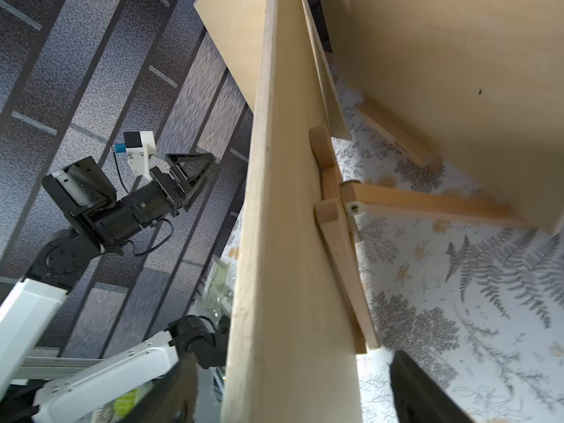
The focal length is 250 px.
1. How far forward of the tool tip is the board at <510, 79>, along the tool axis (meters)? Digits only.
0.159
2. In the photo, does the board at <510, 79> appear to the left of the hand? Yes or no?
no
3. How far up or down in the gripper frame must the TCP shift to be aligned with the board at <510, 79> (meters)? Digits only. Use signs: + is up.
0.093
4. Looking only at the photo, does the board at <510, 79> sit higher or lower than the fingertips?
higher
